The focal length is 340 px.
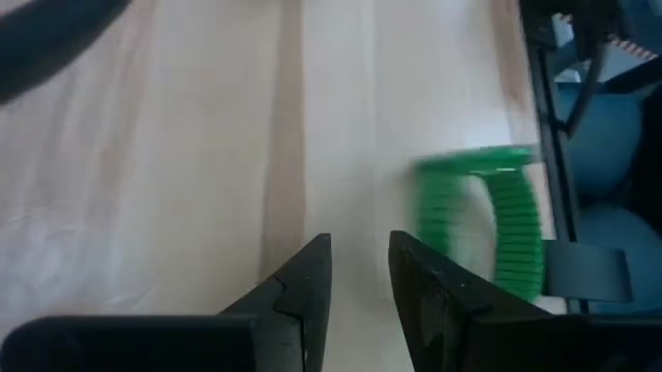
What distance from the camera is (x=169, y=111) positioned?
0.113m

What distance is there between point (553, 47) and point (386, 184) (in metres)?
0.140

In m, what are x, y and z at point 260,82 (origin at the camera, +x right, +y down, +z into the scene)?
(-0.028, -0.041, 0.128)

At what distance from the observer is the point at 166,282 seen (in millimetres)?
100

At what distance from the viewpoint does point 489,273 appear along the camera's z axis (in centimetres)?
14.3

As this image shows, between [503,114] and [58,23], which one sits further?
[503,114]

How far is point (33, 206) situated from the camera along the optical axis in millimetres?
93

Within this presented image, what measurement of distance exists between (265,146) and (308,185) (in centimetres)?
2.1

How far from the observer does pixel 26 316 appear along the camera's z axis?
87 mm

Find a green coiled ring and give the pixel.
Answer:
[486,223]

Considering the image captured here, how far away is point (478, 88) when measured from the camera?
6.73 inches

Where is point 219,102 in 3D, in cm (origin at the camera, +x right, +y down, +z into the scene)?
(-4.1, -3.1, 12.0)

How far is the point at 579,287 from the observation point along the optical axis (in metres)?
0.151

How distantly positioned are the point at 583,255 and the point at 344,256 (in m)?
0.119

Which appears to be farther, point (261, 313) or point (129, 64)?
point (129, 64)

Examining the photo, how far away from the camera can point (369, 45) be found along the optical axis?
15.2cm

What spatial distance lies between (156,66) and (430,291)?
113mm

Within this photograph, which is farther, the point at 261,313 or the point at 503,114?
the point at 503,114
